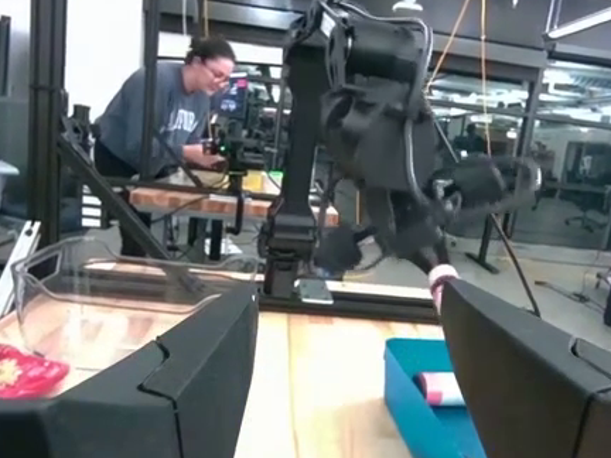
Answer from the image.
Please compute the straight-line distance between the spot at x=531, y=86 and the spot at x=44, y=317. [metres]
5.22 metres.

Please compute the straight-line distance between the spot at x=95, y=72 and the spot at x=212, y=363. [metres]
3.77 metres.

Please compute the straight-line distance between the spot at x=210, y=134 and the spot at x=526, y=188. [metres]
1.70 metres.

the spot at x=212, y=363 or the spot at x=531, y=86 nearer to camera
The spot at x=212, y=363.

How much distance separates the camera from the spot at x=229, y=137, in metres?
1.80 metres.

